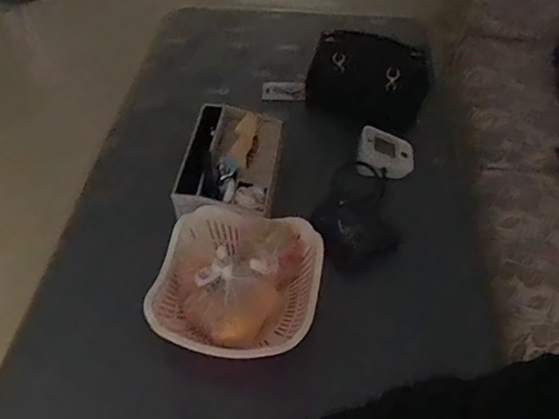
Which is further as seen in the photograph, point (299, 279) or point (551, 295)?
point (551, 295)

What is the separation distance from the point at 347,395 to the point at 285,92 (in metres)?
0.697

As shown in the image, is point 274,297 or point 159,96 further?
point 159,96

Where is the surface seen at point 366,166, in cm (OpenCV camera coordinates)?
(17.8, -8.9, 100.4)

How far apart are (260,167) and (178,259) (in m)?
0.259

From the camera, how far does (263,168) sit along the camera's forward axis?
969mm

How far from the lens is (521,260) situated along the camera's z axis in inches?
51.15

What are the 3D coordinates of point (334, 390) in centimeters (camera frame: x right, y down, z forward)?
(10.0, 33.2, 90.0)

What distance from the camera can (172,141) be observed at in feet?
4.381

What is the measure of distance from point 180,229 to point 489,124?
1179 mm

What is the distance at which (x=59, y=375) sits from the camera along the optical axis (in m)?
0.838

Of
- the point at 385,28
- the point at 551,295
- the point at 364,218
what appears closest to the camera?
the point at 364,218

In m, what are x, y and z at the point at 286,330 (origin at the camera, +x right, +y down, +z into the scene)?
(0.012, 0.196, 0.794)

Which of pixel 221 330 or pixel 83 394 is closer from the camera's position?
pixel 221 330

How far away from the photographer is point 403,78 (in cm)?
106.2

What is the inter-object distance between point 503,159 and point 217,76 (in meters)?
0.920

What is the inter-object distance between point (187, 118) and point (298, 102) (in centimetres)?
32.2

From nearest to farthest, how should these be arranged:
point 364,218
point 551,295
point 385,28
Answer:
point 364,218 < point 551,295 < point 385,28

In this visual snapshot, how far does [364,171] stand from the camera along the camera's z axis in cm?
101.0

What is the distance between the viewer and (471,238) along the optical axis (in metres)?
1.248

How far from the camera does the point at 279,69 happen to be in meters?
1.417

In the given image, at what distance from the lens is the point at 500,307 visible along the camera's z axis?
3.734 ft

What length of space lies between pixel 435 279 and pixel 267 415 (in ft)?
1.317
